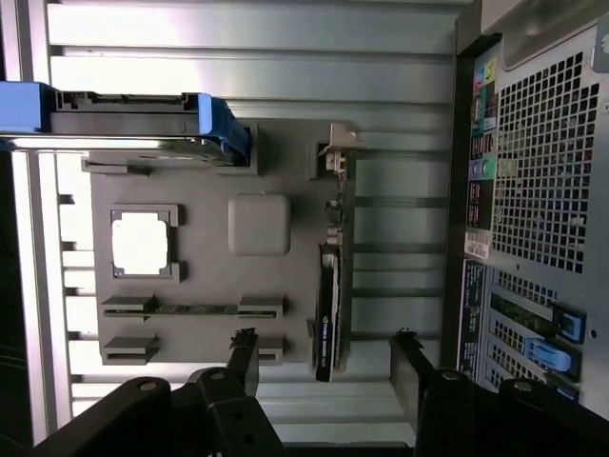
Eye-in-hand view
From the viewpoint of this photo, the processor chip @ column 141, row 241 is 11.7 inches away.
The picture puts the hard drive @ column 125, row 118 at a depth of 6.2 inches.
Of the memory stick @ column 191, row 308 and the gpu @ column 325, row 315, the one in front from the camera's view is the gpu.
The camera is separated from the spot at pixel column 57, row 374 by 13.0 inches.
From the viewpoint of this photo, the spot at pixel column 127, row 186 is 12.1 inches away.
